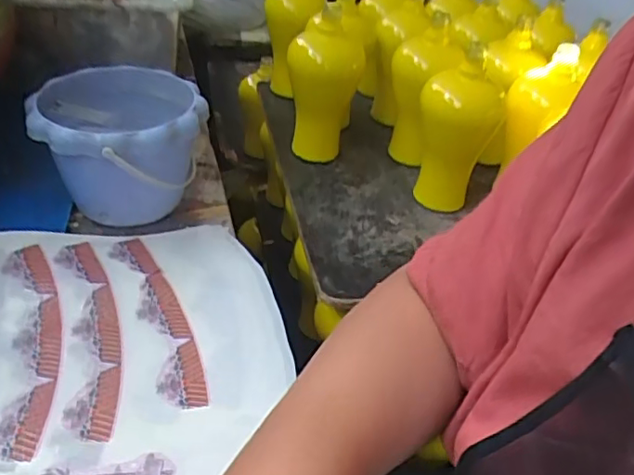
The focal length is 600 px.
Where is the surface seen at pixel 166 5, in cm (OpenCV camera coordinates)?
(-17.9, -27.7, 71.4)

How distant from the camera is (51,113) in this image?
57.7cm

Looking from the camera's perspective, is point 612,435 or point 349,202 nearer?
point 612,435

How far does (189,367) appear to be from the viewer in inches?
17.74

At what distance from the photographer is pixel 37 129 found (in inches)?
19.86

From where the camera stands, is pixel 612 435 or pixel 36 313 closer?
pixel 612 435

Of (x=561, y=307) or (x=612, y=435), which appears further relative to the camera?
(x=561, y=307)

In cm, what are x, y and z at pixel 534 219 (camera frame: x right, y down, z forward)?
(9.7, -0.8, 26.6)

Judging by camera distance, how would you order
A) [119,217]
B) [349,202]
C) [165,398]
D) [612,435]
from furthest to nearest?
[349,202] > [119,217] > [165,398] > [612,435]

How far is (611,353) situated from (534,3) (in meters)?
1.041

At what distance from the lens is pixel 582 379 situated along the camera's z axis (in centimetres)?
23.4

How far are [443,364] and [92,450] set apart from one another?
0.772 feet

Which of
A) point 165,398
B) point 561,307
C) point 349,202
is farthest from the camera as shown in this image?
point 349,202

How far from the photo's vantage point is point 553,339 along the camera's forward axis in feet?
0.823

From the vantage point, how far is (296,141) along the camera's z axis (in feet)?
2.967

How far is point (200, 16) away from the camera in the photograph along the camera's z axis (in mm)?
2292

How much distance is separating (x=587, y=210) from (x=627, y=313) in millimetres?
43

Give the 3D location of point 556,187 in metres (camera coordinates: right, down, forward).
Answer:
(0.102, -0.021, 0.254)

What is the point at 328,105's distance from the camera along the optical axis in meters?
0.860

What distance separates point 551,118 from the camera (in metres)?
0.730

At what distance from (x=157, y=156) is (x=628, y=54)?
398mm

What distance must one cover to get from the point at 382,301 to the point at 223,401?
0.149 m

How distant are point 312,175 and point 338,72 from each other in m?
0.148
